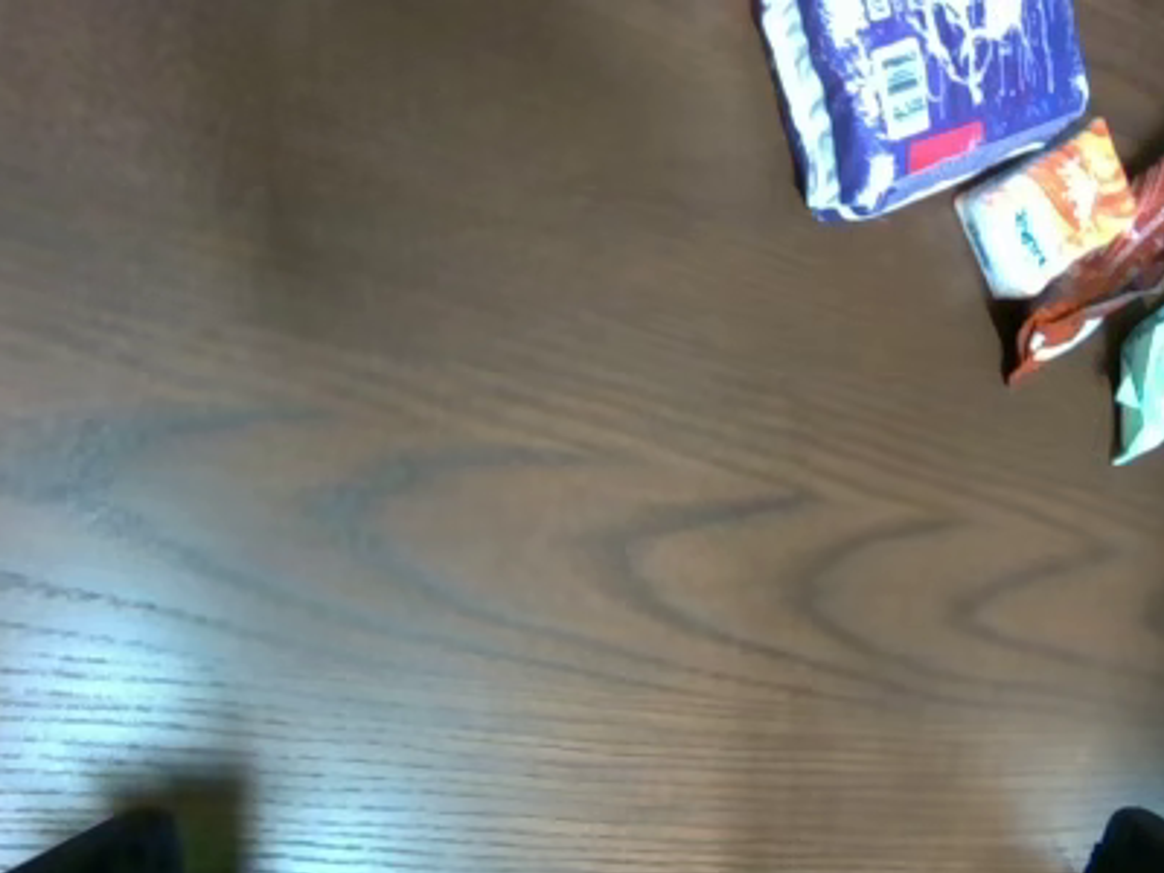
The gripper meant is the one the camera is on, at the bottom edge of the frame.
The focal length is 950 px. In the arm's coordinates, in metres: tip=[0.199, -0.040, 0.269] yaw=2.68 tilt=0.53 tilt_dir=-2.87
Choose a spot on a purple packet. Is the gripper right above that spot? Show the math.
Purple packet: at (932, 85)
Spot straight below the gripper: (324, 536)
Gap right in the image ≈ 0.226 m
Gap up in the image ≈ 0.177 m
Image right, in the arm's axes = (cos(yaw), sin(yaw)) = (cos(2.68), sin(2.68)) = (-0.895, 0.445)
Image up, in the arm's axes = (-sin(yaw), cos(yaw)) = (-0.445, -0.895)
Move = gap right × image right + gap up × image up = 0.226 × (-0.895, 0.445) + 0.177 × (-0.445, -0.895) = (-0.281, -0.058) m
New position = tip + move = (0.199, -0.040) + (-0.281, -0.058) = (-0.082, -0.098) m
Length of the move = √((-0.281)² + (-0.058)²) = 0.287 m
Lined up (within 0.02 m)? 0.287 ≥ 0.02, so no
